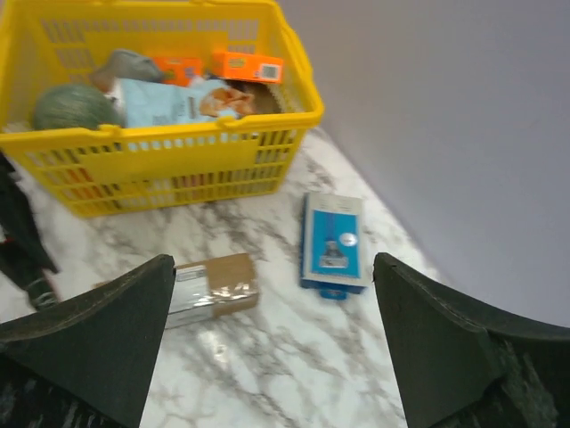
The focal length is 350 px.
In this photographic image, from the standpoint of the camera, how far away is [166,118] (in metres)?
0.587

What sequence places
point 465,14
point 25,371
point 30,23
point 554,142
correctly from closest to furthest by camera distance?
1. point 25,371
2. point 554,142
3. point 465,14
4. point 30,23

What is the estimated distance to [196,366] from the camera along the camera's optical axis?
1.751 feet

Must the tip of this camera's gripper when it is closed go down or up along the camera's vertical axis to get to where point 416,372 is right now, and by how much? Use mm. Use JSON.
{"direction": "down", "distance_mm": 26}

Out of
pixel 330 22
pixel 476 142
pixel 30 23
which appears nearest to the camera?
pixel 476 142

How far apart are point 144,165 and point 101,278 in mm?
208

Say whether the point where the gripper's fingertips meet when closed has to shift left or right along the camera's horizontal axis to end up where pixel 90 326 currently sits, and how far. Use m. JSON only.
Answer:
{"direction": "left", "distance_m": 0.043}

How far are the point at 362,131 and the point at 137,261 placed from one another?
1.665 ft

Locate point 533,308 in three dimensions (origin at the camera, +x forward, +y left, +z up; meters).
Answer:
(0.548, -0.391, -0.148)

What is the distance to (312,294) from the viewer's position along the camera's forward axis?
627mm

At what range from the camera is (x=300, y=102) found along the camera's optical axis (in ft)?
1.895

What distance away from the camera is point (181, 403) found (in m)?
0.505

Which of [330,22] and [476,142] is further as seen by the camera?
[330,22]

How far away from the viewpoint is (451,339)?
0.079m

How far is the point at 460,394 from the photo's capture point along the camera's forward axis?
0.075 metres

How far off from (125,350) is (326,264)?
1.783 ft

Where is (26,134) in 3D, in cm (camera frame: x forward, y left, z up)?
(41.7, 31.5, 9.8)

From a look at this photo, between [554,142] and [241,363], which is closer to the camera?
[554,142]

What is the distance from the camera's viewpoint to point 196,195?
653 millimetres

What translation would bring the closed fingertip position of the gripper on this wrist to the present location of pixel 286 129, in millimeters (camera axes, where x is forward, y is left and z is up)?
(373, -4, 148)

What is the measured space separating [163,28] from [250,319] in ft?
1.796

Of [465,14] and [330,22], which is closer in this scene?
[465,14]

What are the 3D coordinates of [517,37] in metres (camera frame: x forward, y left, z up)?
(0.421, -0.280, 0.216)

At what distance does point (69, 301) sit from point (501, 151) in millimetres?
552

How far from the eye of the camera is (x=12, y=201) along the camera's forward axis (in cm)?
26.7

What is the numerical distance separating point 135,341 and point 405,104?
1.987 feet

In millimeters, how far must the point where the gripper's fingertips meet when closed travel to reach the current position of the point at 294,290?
490
